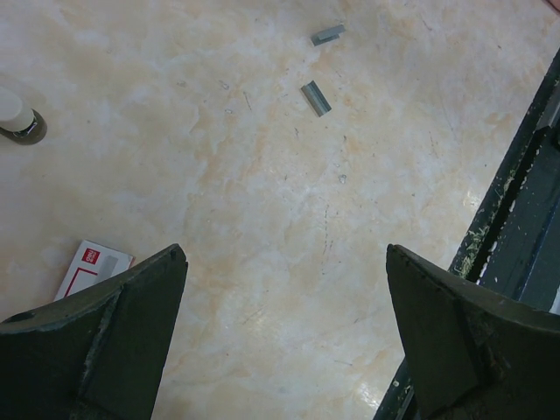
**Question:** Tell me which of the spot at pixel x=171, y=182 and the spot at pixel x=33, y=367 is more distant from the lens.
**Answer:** Measured from the camera, the farther of the spot at pixel x=171, y=182 and the spot at pixel x=33, y=367 is the spot at pixel x=171, y=182.

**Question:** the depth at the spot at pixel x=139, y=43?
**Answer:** Looking through the camera, the spot at pixel x=139, y=43 is about 293 mm away.

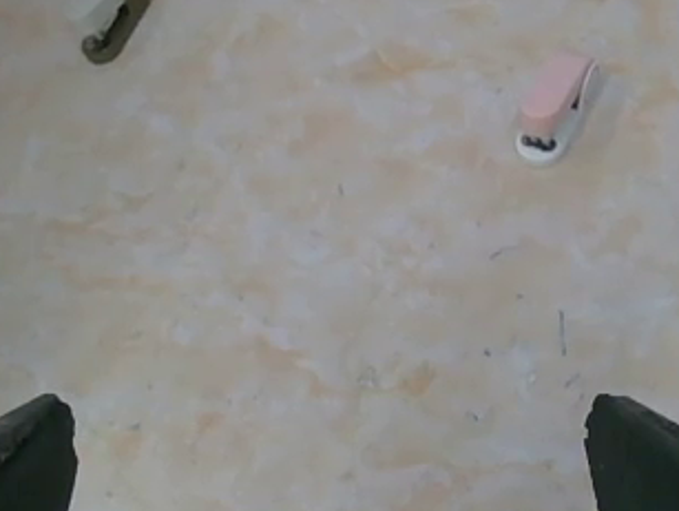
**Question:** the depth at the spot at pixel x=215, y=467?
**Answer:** Looking through the camera, the spot at pixel x=215, y=467 is about 441 mm away.

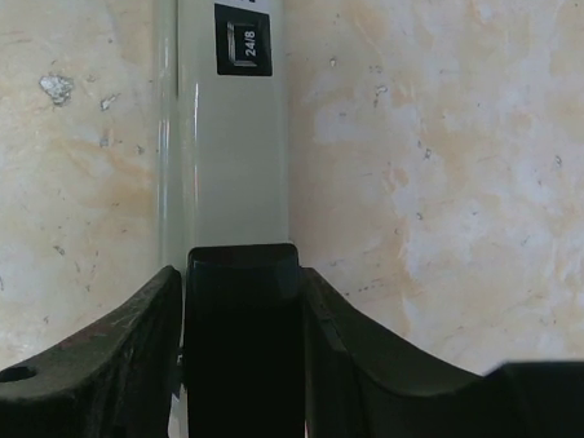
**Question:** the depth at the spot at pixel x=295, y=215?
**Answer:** Looking through the camera, the spot at pixel x=295, y=215 is about 169 mm away.

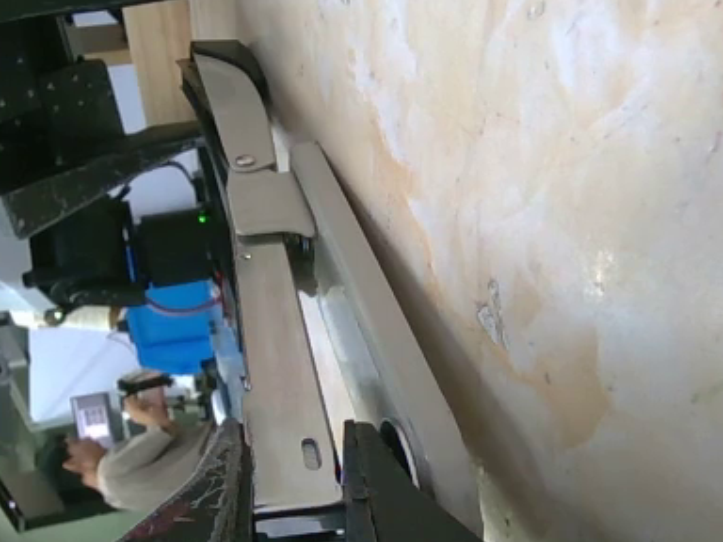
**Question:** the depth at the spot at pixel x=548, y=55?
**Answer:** Looking through the camera, the spot at pixel x=548, y=55 is about 95 mm away.

